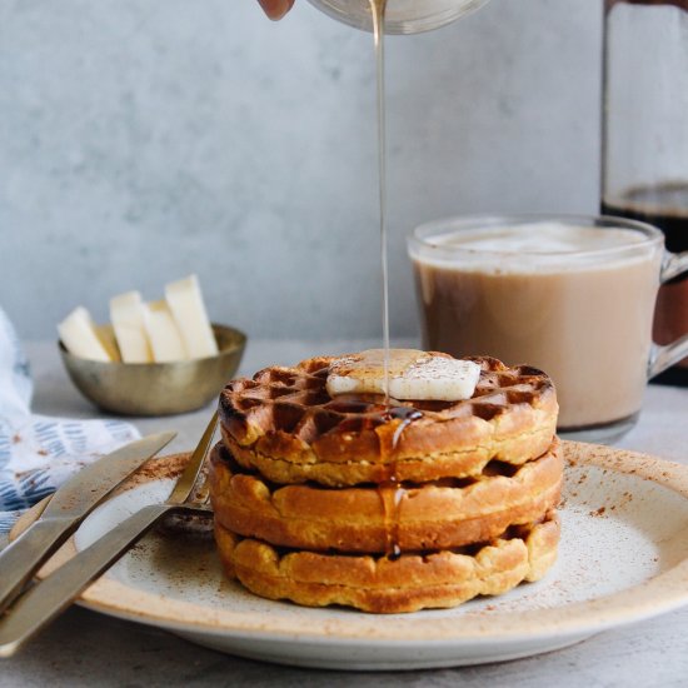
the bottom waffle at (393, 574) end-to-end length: 92 millimeters.
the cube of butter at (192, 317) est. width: 14 millimeters.
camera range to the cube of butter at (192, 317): 813 millimeters.
